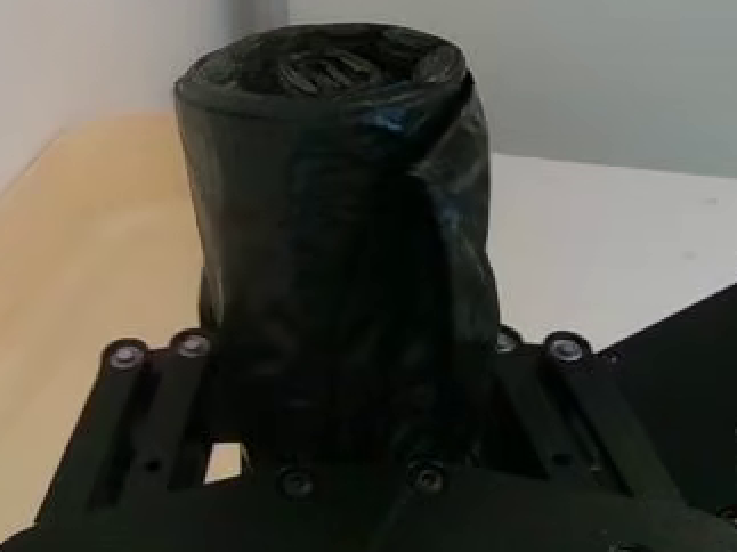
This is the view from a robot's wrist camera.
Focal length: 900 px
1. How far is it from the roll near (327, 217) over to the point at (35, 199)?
Around 18.0 in.
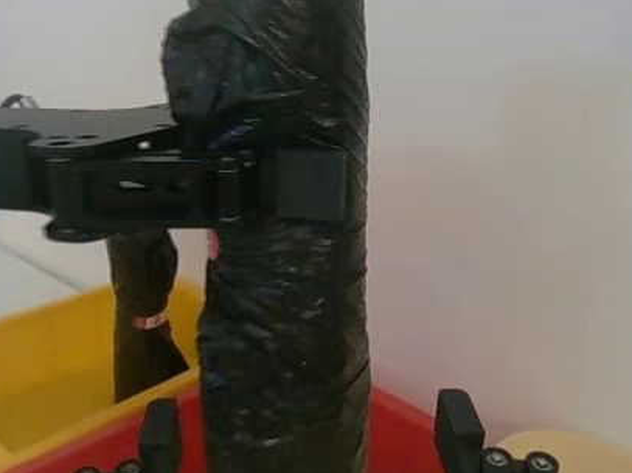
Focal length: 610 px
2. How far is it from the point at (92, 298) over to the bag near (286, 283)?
Around 16.5 in.
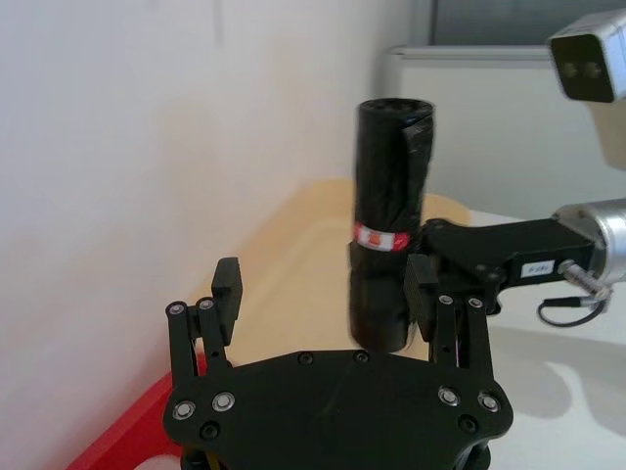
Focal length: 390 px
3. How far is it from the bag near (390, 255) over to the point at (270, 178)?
Around 13.2 in.
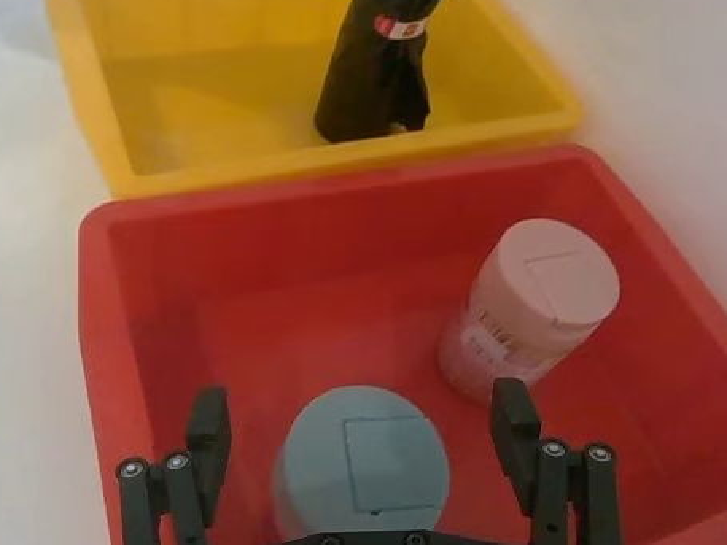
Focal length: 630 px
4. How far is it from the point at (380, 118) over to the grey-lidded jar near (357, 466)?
Around 8.3 in.
